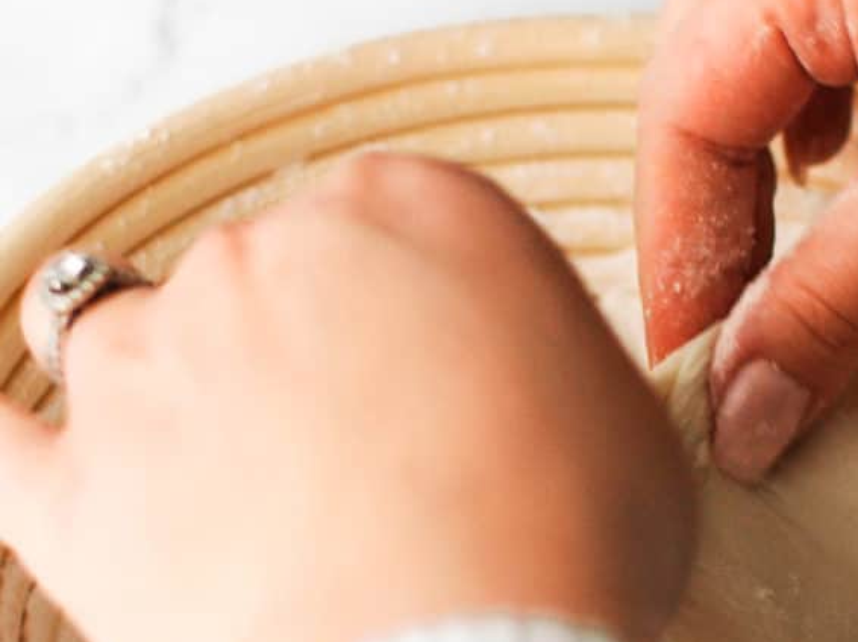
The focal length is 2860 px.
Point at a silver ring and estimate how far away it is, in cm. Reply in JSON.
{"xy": [78, 296], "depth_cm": 45.5}
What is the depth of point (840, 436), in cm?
57.7
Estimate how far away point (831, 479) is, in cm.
56.8
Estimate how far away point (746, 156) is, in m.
0.589
